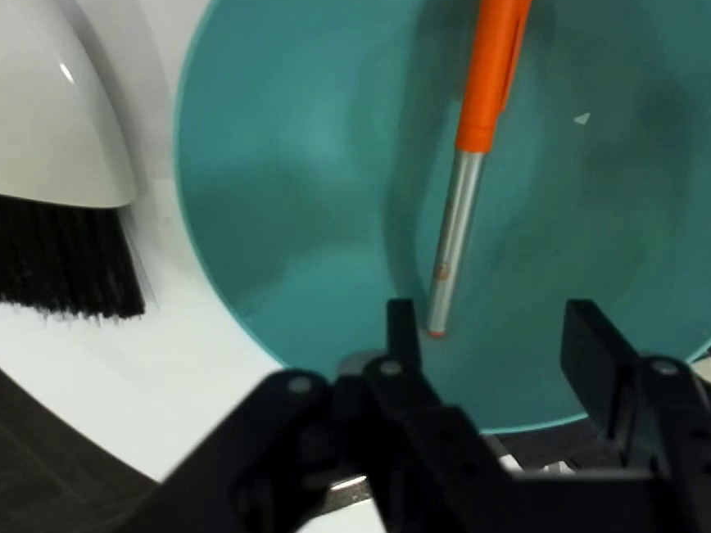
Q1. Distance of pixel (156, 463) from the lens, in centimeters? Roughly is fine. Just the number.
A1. 34

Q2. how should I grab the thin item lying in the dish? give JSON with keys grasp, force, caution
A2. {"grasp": "pinch across the narrow width near the middle", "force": "light to moderate", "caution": "it's smooth and round so it may roll, and avoid scraping the dish"}

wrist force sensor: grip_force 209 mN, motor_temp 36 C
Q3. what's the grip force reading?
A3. The grip force reads 209 mN.

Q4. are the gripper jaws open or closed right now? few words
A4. Open, holding nothing

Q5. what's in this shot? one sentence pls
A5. A black gripper is over a round teal dish with an orange and silver pen-like object in it, next to a white brush head with black bristles on a white surface.

